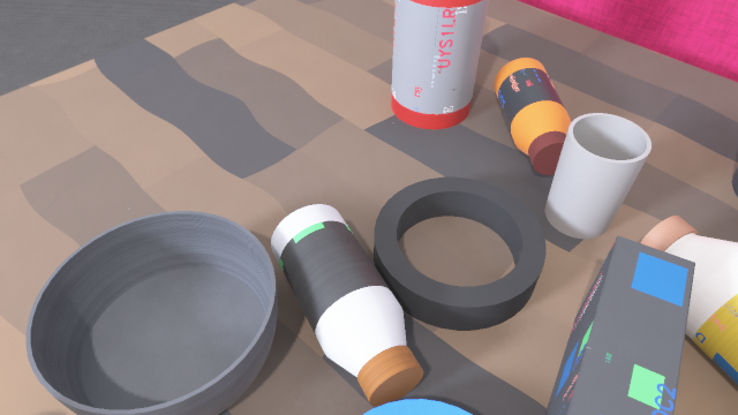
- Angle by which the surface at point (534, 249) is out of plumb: 90°
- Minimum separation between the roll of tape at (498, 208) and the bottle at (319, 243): 0.006 m
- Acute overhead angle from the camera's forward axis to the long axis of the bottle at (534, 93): 3°
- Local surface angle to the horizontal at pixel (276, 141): 0°
